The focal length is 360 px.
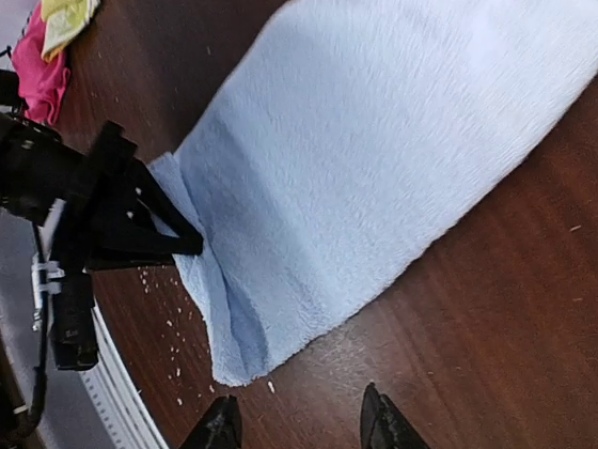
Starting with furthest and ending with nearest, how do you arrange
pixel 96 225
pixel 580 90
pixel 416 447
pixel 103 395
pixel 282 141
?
pixel 103 395 → pixel 282 141 → pixel 96 225 → pixel 580 90 → pixel 416 447

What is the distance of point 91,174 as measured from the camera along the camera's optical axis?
0.587ft

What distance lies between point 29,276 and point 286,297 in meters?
0.505

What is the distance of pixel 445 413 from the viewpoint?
19.0 centimetres

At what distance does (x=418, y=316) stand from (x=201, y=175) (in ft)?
0.587

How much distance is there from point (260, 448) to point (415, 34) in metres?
0.323

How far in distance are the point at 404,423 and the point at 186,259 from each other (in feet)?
0.684

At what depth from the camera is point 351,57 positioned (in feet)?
0.683

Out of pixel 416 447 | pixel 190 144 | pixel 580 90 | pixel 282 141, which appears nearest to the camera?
pixel 416 447

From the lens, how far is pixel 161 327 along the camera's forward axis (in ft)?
1.010

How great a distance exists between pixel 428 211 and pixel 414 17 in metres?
0.118

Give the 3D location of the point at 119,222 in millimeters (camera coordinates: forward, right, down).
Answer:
(200, -108, -1)

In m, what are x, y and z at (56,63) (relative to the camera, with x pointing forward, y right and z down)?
(0.398, -0.345, -0.227)

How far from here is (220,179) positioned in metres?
0.254

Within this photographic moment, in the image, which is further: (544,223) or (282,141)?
(282,141)

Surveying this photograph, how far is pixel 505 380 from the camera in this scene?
173mm

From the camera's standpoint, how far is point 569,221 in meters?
0.155

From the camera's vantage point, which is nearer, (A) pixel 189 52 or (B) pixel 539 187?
(B) pixel 539 187

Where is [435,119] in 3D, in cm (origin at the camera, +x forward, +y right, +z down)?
(18.9, 7.7, -5.9)

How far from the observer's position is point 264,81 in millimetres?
238

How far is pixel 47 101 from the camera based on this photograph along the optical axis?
15.64 inches

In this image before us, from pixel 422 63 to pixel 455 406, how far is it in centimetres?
20.5

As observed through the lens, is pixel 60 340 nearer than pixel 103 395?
Yes
